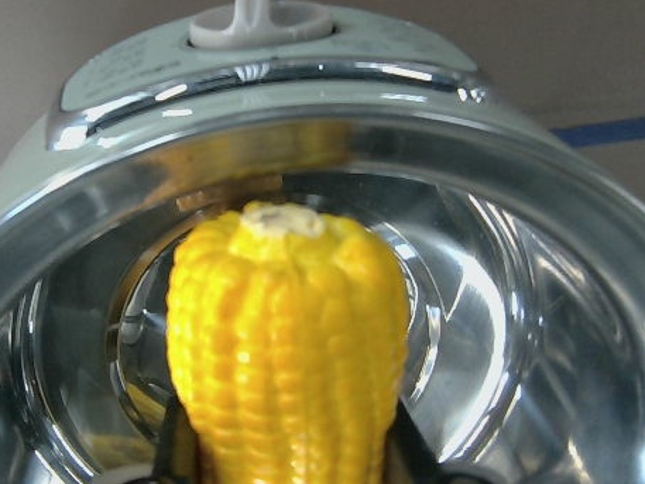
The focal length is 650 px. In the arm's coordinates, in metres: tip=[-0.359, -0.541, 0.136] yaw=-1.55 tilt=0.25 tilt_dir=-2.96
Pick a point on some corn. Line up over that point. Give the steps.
Corn: pixel (287, 298)
Spot straight below the gripper: (282, 432)
Gap right in the image ~ -0.002 m
Gap up in the image ~ 0.046 m
Image right, in the arm's axes = (cos(yaw), sin(yaw)) = (cos(-1.55), sin(-1.55)) = (0.021, -1.000)
Image up, in the arm's axes = (-sin(yaw), cos(yaw)) = (1.000, 0.021)
Move = gap right * image right + gap up * image up = -0.002 * (0.021, -1.000) + 0.046 * (1.000, 0.021) = (0.046, 0.003) m
New position = tip + move = (-0.359, -0.541) + (0.046, 0.003) = (-0.313, -0.538) m
Distance to move = sqrt(0.046**2 + 0.003**2) = 0.046 m
Already lined up (within 0.02 m)? 0.046 >= 0.02, so no
